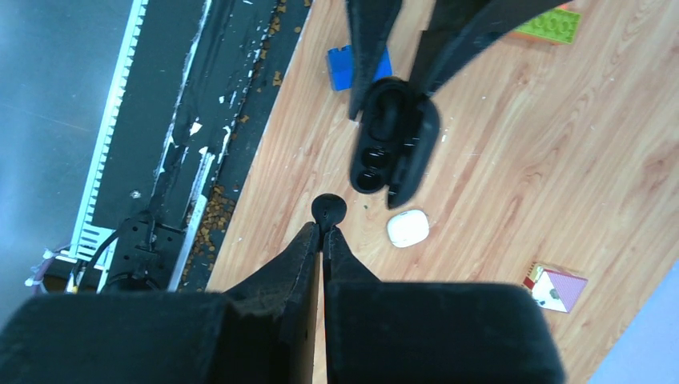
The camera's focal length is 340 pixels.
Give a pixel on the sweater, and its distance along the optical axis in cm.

No sweater in view, so I can't say.

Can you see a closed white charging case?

yep

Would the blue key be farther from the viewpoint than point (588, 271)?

This image doesn't seem to have a blue key in it.

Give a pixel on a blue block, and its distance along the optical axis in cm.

(341, 70), 36.4 centimeters

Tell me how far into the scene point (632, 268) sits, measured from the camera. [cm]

About 56.4 centimeters.

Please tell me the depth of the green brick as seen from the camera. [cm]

Somewhere near 38.8 centimeters.

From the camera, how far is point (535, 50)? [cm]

The depth is 42.3 centimeters.

